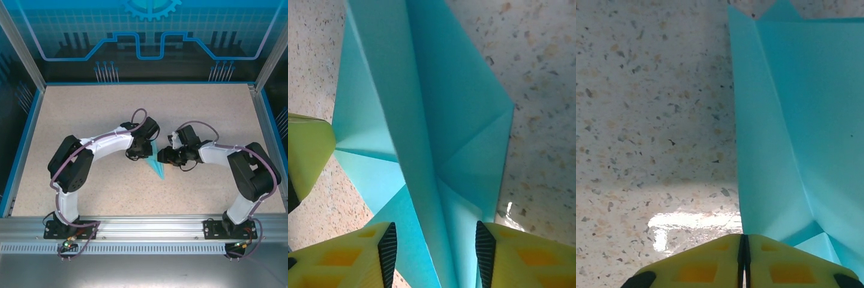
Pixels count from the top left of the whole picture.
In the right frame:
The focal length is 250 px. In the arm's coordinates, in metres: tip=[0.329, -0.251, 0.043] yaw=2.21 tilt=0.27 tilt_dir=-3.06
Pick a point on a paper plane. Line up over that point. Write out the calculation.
Paper plane: pixel (844, 129)
Spot straight below the gripper: (738, 219)
Gap right in the image ~ 0.051 m
Gap up in the image ~ 0.039 m
Image right, in the arm's axes = (cos(yaw), sin(yaw)) = (cos(2.21), sin(2.21)) = (-0.597, 0.803)
Image up, in the arm's axes = (-sin(yaw), cos(yaw)) = (-0.803, -0.597)
Move = gap right * image right + gap up * image up = 0.051 * (-0.597, 0.803) + 0.039 * (-0.803, -0.597) = (-0.062, 0.018) m
Target = tip + move = (0.329, -0.251) + (-0.062, 0.018) = (0.267, -0.233) m
Distance to move = sqrt((-0.062)**2 + 0.018**2) = 0.065 m
Lined up to begin with (within 0.02 m)? 0.065 >= 0.02, so no
